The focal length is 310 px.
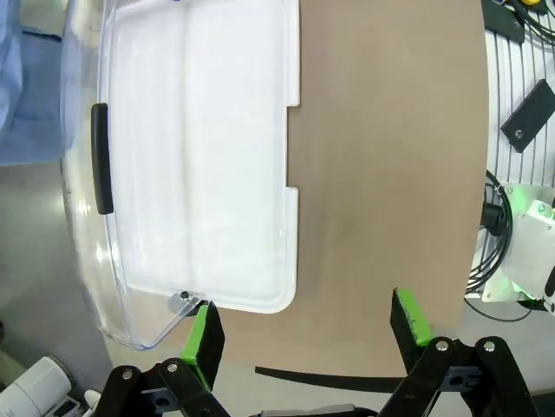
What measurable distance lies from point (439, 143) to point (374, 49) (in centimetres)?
14.3

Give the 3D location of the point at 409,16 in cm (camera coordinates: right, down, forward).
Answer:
(17.0, -24.9, 32.2)

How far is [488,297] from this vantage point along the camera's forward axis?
506 mm

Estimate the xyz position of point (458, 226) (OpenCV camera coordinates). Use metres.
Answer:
(0.244, 0.018, 0.376)

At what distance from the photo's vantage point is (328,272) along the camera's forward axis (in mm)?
427

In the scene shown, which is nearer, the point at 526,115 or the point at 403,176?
the point at 403,176

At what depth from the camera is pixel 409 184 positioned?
1.236 feet

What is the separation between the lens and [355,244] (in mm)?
410

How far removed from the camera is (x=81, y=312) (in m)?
1.86

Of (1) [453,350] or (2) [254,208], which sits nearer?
(1) [453,350]

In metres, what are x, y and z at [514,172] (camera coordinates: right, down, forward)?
(0.435, -0.074, 0.456)

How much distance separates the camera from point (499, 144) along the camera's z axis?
1.493 ft

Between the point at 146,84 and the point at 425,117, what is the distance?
0.39 metres

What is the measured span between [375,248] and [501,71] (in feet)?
1.33

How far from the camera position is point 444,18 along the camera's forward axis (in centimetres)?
31.1

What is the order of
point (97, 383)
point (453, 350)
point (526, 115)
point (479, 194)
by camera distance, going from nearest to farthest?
point (453, 350)
point (479, 194)
point (526, 115)
point (97, 383)

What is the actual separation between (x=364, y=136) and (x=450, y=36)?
183mm

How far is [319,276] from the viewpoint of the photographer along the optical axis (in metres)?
0.43

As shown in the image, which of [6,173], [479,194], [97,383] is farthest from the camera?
[97,383]

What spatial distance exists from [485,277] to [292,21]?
52.5cm

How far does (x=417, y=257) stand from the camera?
1.305 feet

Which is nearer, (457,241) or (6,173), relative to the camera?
(457,241)

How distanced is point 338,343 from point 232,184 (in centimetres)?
28.8
